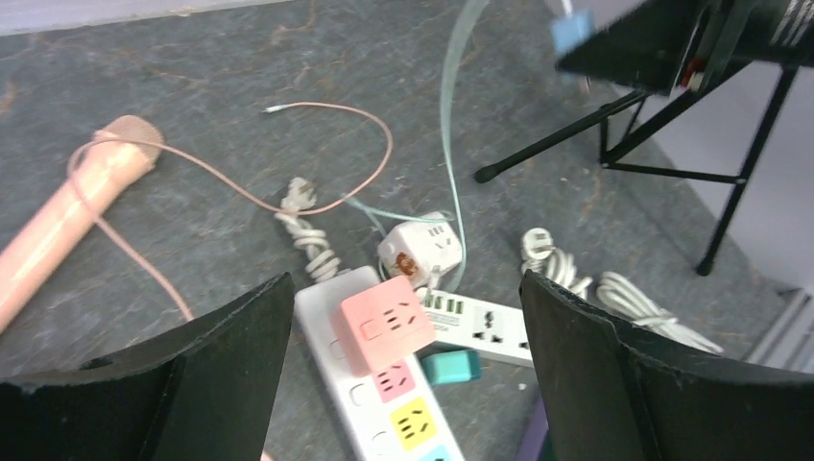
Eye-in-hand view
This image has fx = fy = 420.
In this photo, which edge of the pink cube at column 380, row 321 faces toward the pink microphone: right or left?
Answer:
Left
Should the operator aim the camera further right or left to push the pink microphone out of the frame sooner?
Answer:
Right
